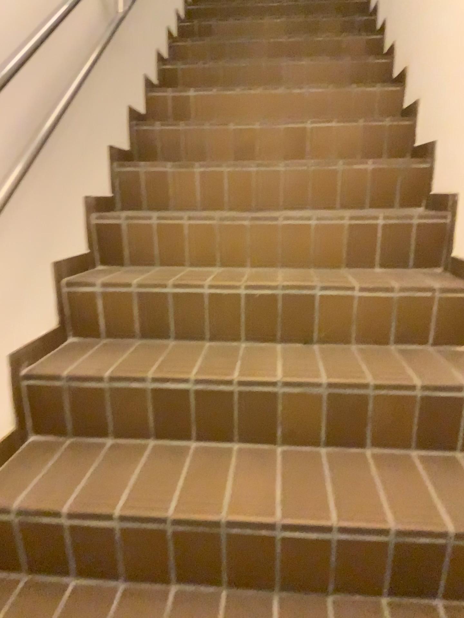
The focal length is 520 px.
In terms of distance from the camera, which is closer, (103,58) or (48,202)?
(48,202)

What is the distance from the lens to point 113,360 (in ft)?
4.50

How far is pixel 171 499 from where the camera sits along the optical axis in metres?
1.07

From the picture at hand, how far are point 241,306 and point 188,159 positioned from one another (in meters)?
0.90

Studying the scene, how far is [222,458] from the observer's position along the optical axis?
121 cm

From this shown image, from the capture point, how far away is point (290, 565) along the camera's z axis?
1.04 metres

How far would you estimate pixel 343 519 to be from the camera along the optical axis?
101 centimetres

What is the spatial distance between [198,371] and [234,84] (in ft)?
5.82

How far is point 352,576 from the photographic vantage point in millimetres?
1033

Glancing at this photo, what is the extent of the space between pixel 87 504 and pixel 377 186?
1473mm

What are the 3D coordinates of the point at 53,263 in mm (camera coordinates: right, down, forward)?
(-504, -111, 1471)

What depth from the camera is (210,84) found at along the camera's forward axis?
101 inches

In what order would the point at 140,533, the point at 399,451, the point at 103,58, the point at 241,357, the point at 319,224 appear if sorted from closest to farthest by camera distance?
the point at 140,533 < the point at 399,451 < the point at 241,357 < the point at 319,224 < the point at 103,58

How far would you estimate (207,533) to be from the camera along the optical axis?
3.36 ft

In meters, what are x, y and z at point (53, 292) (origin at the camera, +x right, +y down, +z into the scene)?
(-0.51, -0.03, 1.48)

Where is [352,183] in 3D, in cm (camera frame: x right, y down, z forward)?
(45, -44, 193)

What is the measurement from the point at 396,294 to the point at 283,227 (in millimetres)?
460

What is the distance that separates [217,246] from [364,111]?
3.34ft

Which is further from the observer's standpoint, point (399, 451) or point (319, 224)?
point (319, 224)

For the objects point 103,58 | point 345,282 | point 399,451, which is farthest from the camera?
point 103,58

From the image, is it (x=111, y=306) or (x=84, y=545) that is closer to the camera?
(x=84, y=545)

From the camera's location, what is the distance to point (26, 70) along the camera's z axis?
4.22 ft

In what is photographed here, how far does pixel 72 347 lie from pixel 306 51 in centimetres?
214
